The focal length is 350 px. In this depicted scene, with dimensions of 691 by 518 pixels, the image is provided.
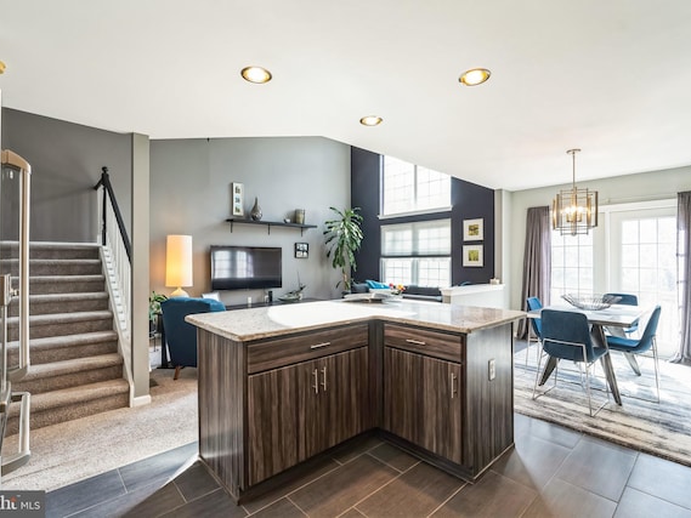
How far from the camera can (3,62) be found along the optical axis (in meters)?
1.96

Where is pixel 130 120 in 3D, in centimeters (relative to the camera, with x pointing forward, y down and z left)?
(279, -109, 170)

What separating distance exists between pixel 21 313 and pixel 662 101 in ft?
12.3

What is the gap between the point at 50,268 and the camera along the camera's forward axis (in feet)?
12.3

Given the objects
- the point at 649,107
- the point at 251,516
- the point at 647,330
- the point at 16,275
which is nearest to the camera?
the point at 16,275

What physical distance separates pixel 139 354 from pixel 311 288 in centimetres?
466

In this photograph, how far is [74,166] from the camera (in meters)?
4.60

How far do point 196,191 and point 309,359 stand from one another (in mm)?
4877

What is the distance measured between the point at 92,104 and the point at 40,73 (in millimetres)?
412

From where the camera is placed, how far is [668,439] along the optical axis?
2.40 metres

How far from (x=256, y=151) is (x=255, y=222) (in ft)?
4.56

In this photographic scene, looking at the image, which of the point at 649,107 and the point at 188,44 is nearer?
the point at 188,44

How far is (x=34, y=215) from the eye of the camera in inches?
170

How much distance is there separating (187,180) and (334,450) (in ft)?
16.7

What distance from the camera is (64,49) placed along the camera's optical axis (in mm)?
1841

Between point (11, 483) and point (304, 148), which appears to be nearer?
point (11, 483)

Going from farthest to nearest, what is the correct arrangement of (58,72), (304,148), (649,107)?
(304,148)
(649,107)
(58,72)

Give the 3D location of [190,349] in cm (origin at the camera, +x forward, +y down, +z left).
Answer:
(357, 92, 157)

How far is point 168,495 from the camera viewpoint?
187 centimetres

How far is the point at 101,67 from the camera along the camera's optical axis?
202 cm

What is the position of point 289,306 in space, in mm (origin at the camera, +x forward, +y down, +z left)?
(2742, 370, 435)

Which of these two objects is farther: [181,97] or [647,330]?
[647,330]

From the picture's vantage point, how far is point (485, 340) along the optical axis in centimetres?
206
